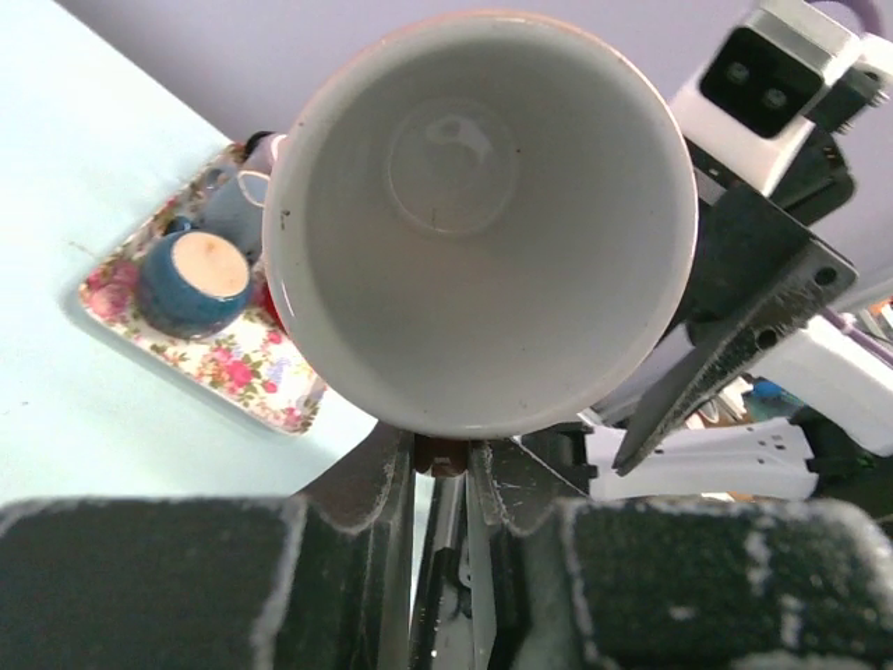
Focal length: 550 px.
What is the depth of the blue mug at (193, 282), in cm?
45.2
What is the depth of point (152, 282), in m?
0.42
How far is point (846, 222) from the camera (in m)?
0.66
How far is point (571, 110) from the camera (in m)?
0.11
